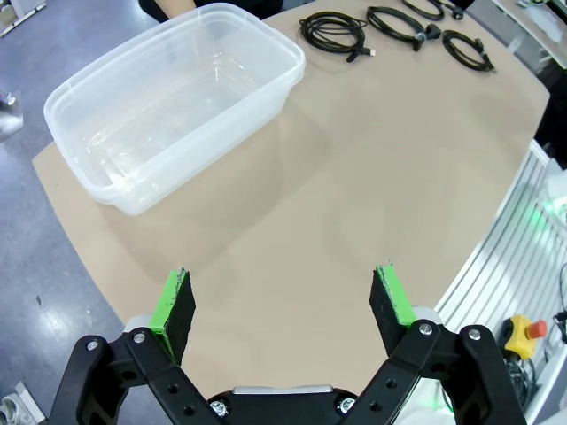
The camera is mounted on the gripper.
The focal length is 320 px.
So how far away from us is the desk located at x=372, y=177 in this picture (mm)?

481 mm from the camera.

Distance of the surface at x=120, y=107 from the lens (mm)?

Close to 438 mm.

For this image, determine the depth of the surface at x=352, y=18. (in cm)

60.5 cm.

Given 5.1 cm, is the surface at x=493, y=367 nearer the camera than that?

No.

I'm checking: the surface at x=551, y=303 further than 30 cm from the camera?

Yes.

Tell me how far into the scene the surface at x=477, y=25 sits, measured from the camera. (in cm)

About 75.6 cm.

